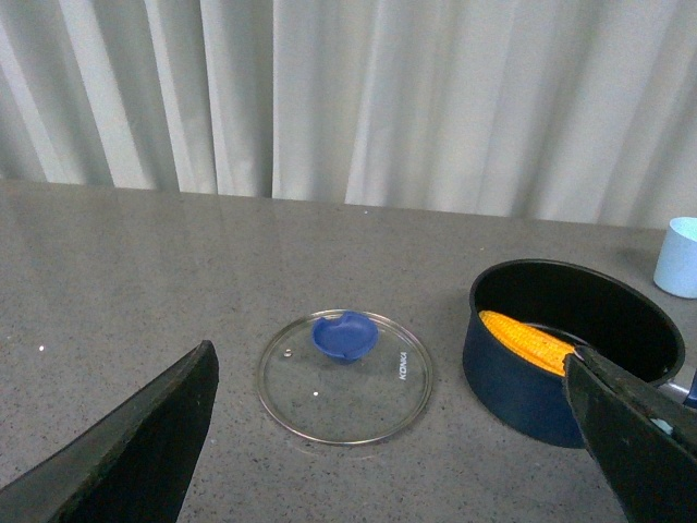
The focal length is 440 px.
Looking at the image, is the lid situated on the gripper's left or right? Left
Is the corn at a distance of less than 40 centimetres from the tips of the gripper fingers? Yep
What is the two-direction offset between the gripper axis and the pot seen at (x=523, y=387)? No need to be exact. 13 centimetres to the right, 18 centimetres down
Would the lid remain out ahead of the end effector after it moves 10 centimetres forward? Yep
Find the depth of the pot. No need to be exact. 34 centimetres
